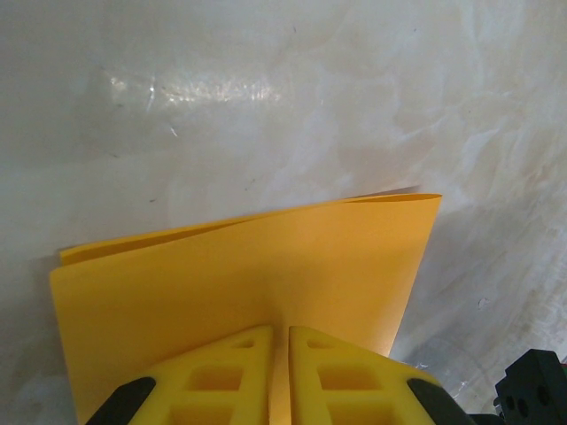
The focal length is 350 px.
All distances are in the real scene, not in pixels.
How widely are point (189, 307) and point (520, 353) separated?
319 mm

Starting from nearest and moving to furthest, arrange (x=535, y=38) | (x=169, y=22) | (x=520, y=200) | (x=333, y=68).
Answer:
(x=169, y=22), (x=333, y=68), (x=535, y=38), (x=520, y=200)

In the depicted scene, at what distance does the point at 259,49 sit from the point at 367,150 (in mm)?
39

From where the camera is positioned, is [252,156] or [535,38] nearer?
[252,156]

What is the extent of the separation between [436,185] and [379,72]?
49 millimetres

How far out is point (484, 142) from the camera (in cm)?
12.1

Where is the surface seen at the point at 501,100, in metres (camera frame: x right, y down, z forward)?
(0.077, -0.039, 0.118)

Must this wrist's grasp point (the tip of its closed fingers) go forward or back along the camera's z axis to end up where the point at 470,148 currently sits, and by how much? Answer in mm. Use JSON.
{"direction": "forward", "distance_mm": 24}

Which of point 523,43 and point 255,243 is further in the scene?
point 523,43

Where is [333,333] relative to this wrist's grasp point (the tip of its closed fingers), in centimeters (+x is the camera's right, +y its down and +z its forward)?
(1.7, 0.2, 1.4)

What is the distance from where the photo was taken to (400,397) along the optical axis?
5.9cm

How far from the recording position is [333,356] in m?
0.073

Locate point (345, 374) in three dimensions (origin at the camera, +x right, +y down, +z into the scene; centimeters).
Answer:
(1.4, 3.3, 7.2)

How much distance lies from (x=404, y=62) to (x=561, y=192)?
0.546 ft

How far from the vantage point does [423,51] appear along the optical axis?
0.285 feet

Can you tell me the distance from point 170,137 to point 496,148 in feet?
0.398

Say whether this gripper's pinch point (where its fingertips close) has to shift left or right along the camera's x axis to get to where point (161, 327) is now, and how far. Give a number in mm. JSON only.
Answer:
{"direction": "left", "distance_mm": 24}

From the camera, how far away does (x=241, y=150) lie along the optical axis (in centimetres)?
6.8

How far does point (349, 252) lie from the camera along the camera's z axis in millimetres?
97

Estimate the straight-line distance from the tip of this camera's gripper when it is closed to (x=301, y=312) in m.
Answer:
0.010

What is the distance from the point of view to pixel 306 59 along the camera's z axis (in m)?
0.069

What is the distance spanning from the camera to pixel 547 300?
269 mm

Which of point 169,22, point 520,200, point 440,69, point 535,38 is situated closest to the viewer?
point 169,22

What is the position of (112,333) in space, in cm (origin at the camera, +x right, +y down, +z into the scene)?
(-3.1, 2.2, 6.5)

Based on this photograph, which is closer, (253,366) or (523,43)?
(253,366)

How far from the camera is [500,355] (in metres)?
0.247
